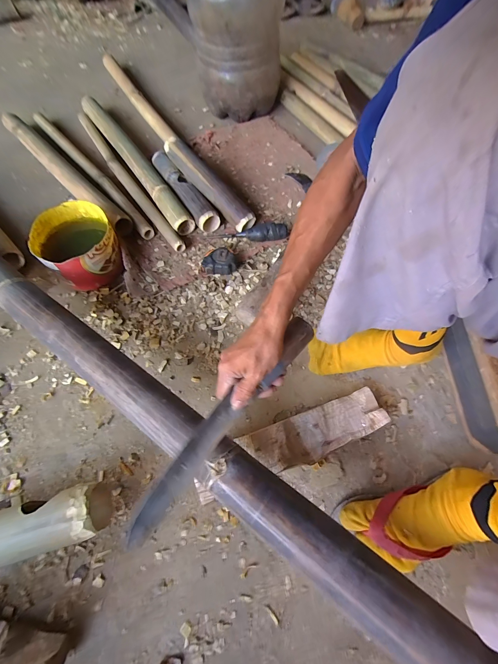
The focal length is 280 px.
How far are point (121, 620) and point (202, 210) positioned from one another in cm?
68.6

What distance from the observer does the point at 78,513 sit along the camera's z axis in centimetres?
34.8

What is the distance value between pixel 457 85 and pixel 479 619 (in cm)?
32.7

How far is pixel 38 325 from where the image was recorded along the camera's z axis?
0.427 meters

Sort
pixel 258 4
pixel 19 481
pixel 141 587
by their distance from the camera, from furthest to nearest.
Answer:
pixel 258 4, pixel 19 481, pixel 141 587

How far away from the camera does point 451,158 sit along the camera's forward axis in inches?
5.69

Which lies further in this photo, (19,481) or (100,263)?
(100,263)

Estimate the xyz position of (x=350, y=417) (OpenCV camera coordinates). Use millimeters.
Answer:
(161, 135, 446)

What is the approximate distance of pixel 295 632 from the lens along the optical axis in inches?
14.27

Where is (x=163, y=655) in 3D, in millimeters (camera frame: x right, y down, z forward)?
(-106, 401, 350)

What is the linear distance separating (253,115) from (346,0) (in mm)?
678

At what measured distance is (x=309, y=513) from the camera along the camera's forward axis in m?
0.314

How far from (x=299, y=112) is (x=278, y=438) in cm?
89.6

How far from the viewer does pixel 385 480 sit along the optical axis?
43.9 centimetres

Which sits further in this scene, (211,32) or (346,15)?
(346,15)

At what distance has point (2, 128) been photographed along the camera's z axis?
944mm

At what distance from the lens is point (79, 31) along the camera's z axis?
1295 mm

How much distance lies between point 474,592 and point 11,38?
2.250m

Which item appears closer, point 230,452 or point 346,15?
point 230,452

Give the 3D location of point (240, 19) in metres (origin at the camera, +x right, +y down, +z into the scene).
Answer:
(-0.018, -0.706, 0.638)

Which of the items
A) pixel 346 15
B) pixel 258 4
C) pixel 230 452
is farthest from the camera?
pixel 346 15

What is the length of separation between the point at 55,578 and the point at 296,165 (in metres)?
0.926

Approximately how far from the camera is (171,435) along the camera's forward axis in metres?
0.349
